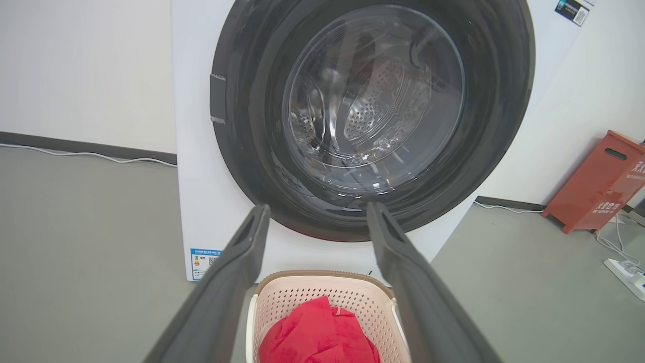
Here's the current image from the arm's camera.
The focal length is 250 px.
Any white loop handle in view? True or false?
false
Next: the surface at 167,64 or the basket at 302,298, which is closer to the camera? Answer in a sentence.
Of the surface at 167,64 and the basket at 302,298, the shallower in depth is the basket at 302,298.
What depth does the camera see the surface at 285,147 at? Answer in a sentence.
Seen from the camera, the surface at 285,147 lies at a depth of 15.5 inches.
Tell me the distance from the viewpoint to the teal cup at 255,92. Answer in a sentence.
I can't tell, because I don't see any teal cup.
